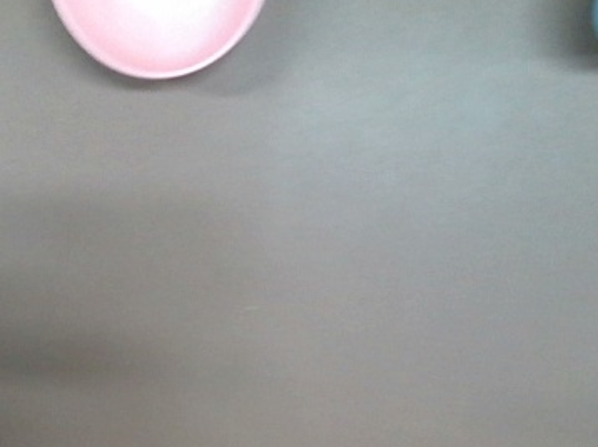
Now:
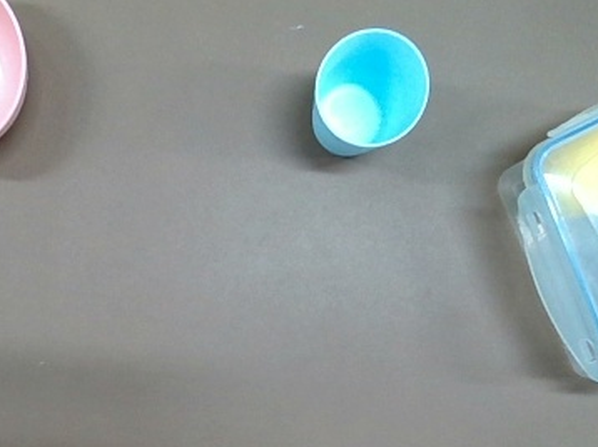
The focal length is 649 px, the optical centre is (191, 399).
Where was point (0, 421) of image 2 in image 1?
[209, 369]
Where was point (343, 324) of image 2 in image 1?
[597, 252]
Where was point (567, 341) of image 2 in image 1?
out of view
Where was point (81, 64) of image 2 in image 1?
out of view
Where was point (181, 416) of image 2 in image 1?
[406, 357]
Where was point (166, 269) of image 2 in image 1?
[400, 197]
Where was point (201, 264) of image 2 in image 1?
[441, 190]
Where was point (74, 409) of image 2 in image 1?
[289, 354]
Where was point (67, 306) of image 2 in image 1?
[286, 243]
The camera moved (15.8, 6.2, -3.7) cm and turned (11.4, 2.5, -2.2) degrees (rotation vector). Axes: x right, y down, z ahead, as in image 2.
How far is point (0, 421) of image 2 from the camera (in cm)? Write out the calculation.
Same point in image 1: (209, 369)
Lens distortion: small
With the camera's turn undone = (209, 369) rotated by (-11.4, -2.5, 2.2) degrees = (179, 499)
Disparity in x = 179 - 0 = 179 px
Pixels from centre = 179 - 191 = -12 px
Depth = (focal length * move right - pixels from centre * move ahead) / disparity = (649 * 15.8 - (-12) * (-3.7)) / 179 = (10254.2 - 44.4) / 179 = 10209.8 / 179 = 57.0 cm
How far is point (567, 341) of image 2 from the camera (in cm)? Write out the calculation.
Same point in image 1: out of view, so can't triangulate
Depth: about 48.7 cm
